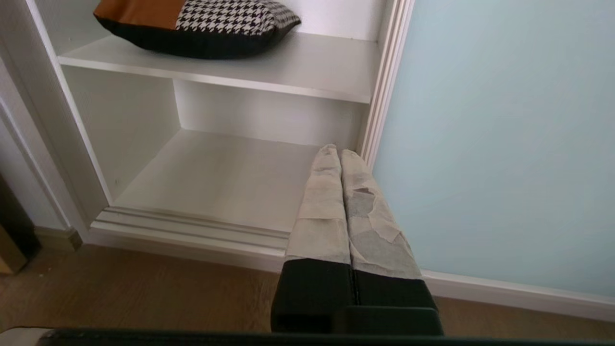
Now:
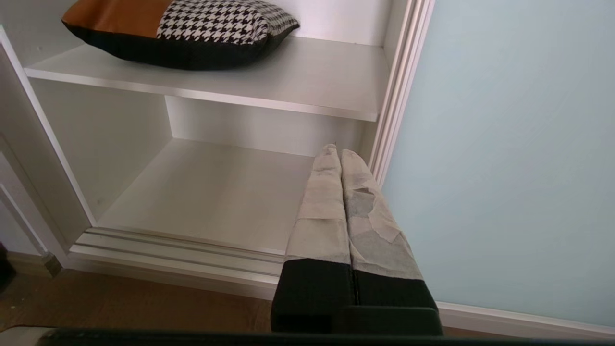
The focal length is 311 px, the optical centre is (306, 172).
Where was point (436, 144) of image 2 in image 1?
[420, 120]
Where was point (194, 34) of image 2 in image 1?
[209, 26]
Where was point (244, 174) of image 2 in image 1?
[249, 161]
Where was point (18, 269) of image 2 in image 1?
[43, 243]
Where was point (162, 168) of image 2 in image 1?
[172, 155]
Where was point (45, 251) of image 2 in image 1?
[68, 226]
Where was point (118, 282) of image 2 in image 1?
[134, 256]
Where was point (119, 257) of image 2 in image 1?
[136, 232]
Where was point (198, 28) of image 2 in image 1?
[212, 20]
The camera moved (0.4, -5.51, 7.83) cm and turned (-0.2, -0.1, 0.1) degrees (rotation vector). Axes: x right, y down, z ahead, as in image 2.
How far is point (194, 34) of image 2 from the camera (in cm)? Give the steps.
Match in image 1: (209, 26)
Lens distortion: small
Without the rotation = (209, 26) rotated by (0.2, 0.1, -0.1) degrees = (209, 25)
Shift in x = 209 - 194 = 15 px
Pixels from centre = 209 - 306 = -97 px
Depth = (focal length · move right - pixels from centre · move ahead) / shift = (311 · 0.4 - (-97) · 7.83) / 15 = (124.4 - (-759.51)) / 15 = 883.91 / 15 = 58.9 cm
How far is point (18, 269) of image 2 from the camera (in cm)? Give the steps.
Match in image 1: (43, 243)
Lens distortion: small
Without the rotation = (43, 243) rotated by (0.2, 0.1, -0.1) degrees = (44, 242)
Shift in y = 242 - 269 = -27 px
Pixels from centre = 242 - 172 = 70 px
Depth = (focal length · move down - pixels from centre · move ahead) / shift = (311 · (-5.51) - 70 · 7.83) / (-27) = (-1713.61 - 548.1) / (-27) = -2261.71 / (-27) = 83.8 cm
